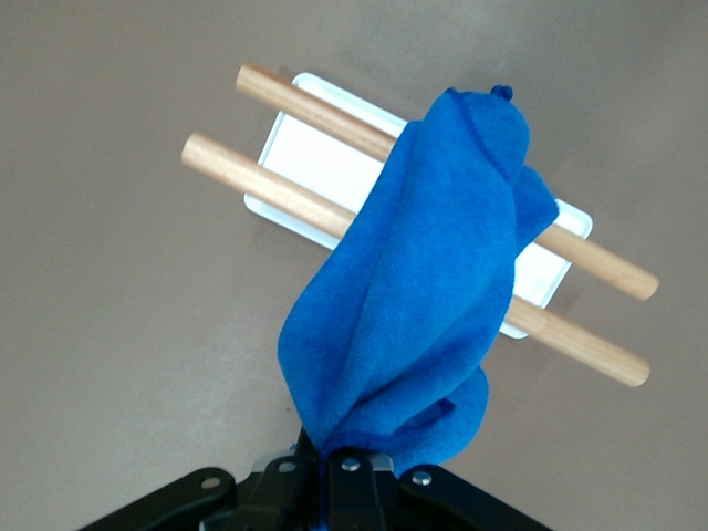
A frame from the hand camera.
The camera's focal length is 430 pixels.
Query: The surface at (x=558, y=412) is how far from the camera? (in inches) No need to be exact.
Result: 14
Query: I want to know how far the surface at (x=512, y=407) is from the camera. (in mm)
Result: 348
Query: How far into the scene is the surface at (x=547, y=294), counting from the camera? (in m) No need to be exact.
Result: 0.32
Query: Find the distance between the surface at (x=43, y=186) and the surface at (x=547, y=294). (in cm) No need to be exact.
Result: 40
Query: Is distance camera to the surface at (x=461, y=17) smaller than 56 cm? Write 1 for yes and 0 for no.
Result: 1
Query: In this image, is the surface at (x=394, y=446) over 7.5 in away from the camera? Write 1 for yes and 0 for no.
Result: 0
